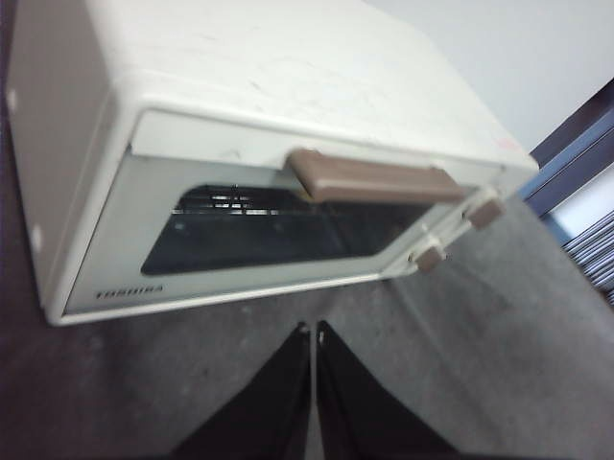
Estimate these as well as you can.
The oven seen at x=288, y=183 farther than the spot at x=197, y=84 by, in mm? No need to be exact. Tell me briefly. 59 millimetres behind.
Check which of the spot at x=249, y=98 and the spot at x=560, y=17 is farther from the camera. Answer in a sentence. I'd go with the spot at x=560, y=17.
Do you think the spot at x=422, y=317 or the spot at x=26, y=328 is closer to the camera? Answer in a sentence. Pretty sure it's the spot at x=26, y=328.
